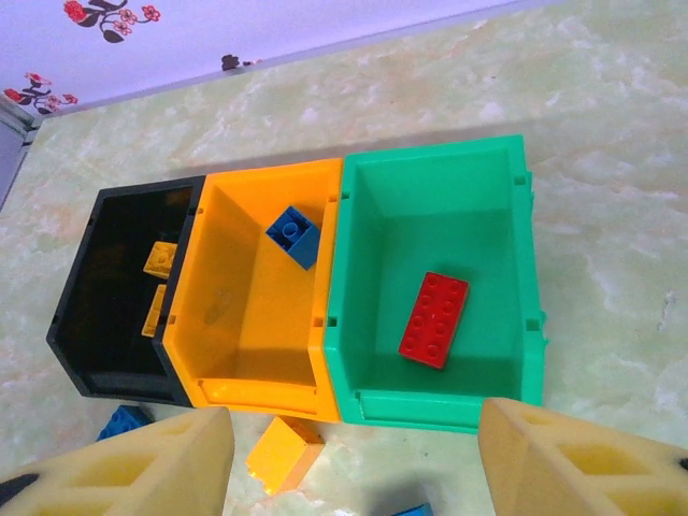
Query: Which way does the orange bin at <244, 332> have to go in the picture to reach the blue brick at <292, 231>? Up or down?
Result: up
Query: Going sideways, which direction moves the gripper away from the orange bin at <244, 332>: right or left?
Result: right
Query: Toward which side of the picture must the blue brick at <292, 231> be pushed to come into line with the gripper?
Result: right
